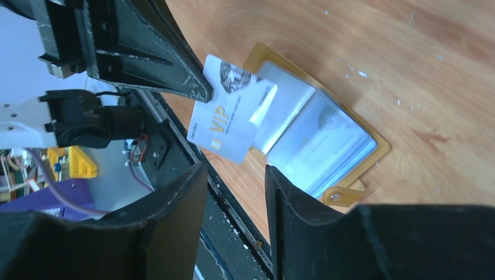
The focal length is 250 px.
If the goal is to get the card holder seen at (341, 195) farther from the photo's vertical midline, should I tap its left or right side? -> left
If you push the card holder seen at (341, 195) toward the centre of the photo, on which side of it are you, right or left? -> right
